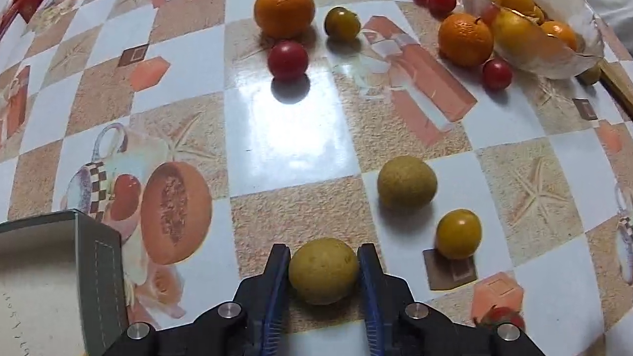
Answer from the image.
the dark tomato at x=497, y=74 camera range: 6.2 in
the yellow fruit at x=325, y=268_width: 1.0 in
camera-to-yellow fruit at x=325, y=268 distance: 4.2 in
